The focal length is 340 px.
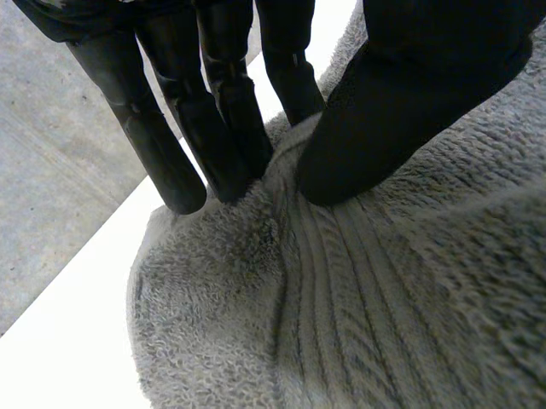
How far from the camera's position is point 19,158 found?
1.547 ft

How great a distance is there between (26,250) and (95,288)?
0.515 feet

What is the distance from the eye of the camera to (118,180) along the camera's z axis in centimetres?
55.6

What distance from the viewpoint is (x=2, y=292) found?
45.4cm

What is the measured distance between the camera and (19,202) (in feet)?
1.541

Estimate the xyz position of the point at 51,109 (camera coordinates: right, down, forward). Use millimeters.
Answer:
(-334, -147, 499)

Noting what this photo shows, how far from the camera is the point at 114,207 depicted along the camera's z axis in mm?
549

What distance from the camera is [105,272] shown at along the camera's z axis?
419 mm

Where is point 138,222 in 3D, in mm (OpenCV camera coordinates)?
(-190, 22, 470)

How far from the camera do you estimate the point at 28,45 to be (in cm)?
48.4

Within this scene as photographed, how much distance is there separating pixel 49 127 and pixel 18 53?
108mm

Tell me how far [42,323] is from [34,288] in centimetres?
8.8

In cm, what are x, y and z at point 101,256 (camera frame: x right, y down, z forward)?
(-23.5, 6.8, 45.6)

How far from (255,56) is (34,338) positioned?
2.146 ft

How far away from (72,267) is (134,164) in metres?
0.193

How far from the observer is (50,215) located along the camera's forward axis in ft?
1.617

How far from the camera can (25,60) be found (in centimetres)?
48.0

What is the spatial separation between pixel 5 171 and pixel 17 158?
0.023m
